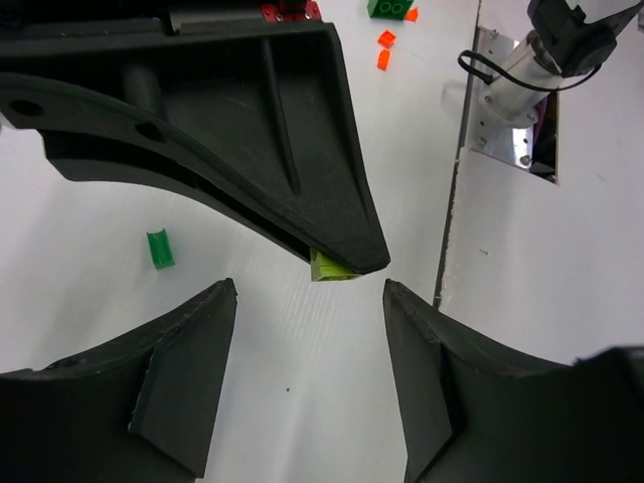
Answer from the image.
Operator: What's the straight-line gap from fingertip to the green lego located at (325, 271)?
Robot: about 2.1 cm
